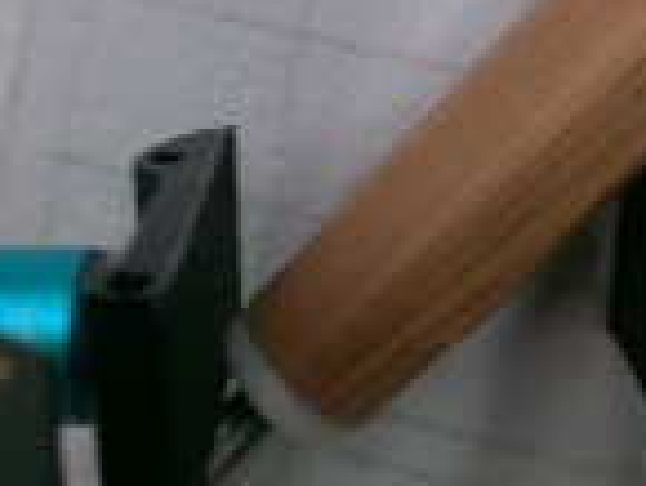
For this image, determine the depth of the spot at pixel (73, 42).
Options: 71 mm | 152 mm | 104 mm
104 mm
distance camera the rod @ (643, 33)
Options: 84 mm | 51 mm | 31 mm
84 mm
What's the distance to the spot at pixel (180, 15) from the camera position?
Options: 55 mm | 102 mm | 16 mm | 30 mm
102 mm
